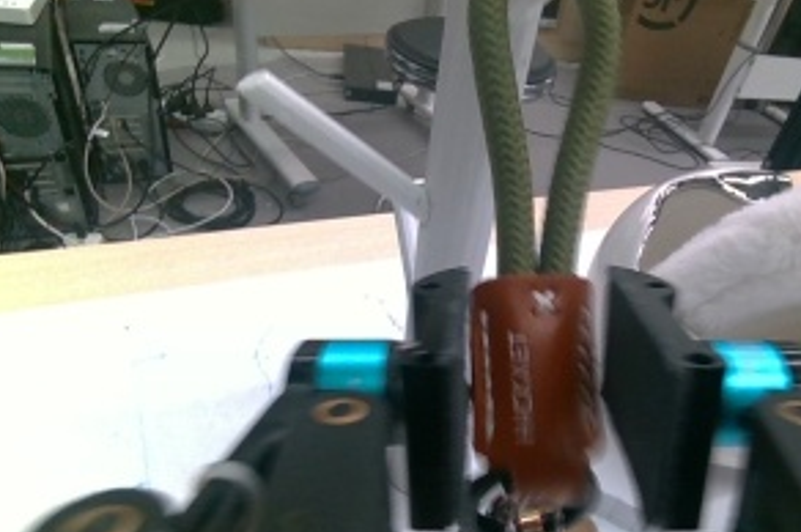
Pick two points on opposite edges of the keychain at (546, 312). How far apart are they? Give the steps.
Real span ≈ 2.1 cm
Edges: (470, 311), (591, 313)
Span in pixels = sqrt((591 - 470)^2 + (313 - 311)^2) = 121 px
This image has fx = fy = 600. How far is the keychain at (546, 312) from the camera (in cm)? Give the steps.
Distance = focal length * real span / span in pixels = 600 * 2.1 / 121 = 10.4 cm
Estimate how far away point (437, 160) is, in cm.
15.9
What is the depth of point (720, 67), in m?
2.54
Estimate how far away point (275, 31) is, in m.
1.66
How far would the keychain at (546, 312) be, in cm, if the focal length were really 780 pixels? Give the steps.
Distance = focal length * real span / span in pixels = 780 * 2.1 / 121 = 13.5 cm
